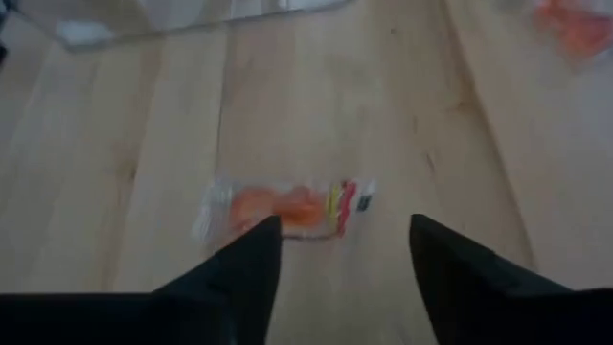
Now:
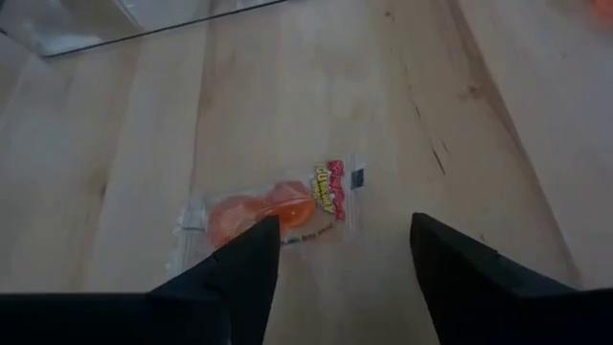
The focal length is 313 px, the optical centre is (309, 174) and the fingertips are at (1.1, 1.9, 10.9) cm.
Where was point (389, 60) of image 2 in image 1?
[391, 74]
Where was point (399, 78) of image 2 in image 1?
[400, 91]
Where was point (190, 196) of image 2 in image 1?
[213, 184]
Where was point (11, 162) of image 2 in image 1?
[39, 145]
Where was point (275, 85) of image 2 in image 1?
[290, 91]
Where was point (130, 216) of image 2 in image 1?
[159, 198]
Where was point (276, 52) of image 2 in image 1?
[291, 59]
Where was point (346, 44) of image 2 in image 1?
[354, 57]
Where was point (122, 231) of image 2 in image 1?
[151, 211]
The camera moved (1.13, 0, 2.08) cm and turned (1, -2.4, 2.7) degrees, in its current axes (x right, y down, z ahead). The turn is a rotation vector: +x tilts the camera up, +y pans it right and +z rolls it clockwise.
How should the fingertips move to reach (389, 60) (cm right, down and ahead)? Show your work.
In image 1: (391, 74)
Lens distortion: small
Corrected for the turn = (391, 74) rotated by (-1, 2.4, -2.7) degrees = (400, 75)
Disparity in y = 75 - 60 = 15 px
Pixels from centre = 75 - 174 = -99 px
Depth = (focal length * move down - pixels from centre * move ahead) / disparity = (313 * 0 - (-99) * 2.08) / 15 = (0 - (-205.92)) / 15 = 205.92 / 15 = 13.7 cm
Right of the camera = (x - centre x) * depth / focal length = (389 - 309) * 13.7 / 313 = 3.5 cm
Down from the camera = (y - centre y) * depth / focal length = (60 - 174) * 13.7 / 313 = -5.0 cm
From the fingertips = (right, down, depth) - fingertips = (3.5, -5.0, 13.7) - (1.1, 1.9, 10.9) = (2.4, -6.9, 2.8) cm
Is that point where the fingertips would close? no
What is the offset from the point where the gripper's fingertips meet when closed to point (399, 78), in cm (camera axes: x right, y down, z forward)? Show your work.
In image 1: (400, 91)
Lens distortion: small
Corrected for the turn = (400, 91) rotated by (-1, 2.4, -2.7) degrees = (410, 91)
Disparity in y = 91 - 78 = 13 px
Pixels from centre = 91 - 174 = -83 px
Depth = (focal length * move down - pixels from centre * move ahead) / disparity = (313 * 0 - (-83) * 2.08) / 13 = (0 - (-172.64)) / 13 = 172.64 / 13 = 13.3 cm
Right of the camera = (x - centre x) * depth / focal length = (399 - 309) * 13.3 / 313 = 3.8 cm
Down from the camera = (y - centre y) * depth / focal length = (78 - 174) * 13.3 / 313 = -4.1 cm
From the fingertips = (right, down, depth) - fingertips = (3.8, -4.1, 13.3) - (1.1, 1.9, 10.9) = (2.7, -6.0, 2.4) cm
Is that point where the fingertips would close? no
